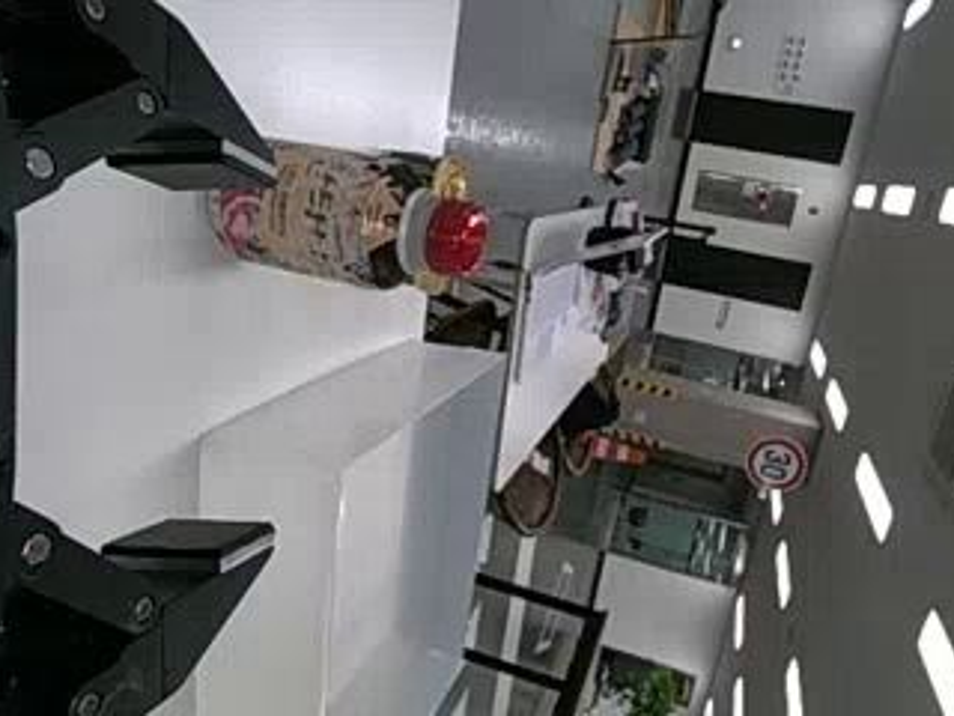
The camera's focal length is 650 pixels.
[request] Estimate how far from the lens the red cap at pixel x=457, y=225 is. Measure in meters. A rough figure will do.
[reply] 0.30
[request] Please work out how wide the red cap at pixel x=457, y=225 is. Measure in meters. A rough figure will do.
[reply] 0.03
